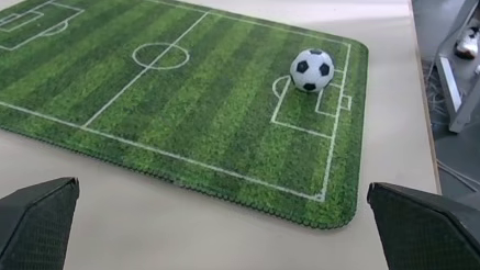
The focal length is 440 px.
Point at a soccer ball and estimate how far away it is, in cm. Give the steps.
Location: (314, 70)
Endpoints: (290, 66), (333, 74)
Apparent size = √((333 − 290)² + (74 − 66)²) = 44 px
True size ≈ 2.4 cm
Distance = focal length × true size / apparent size = 440 × 2.4 / 44 = 24.0 cm
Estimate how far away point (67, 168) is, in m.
0.170
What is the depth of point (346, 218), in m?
0.158
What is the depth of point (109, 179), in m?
0.167
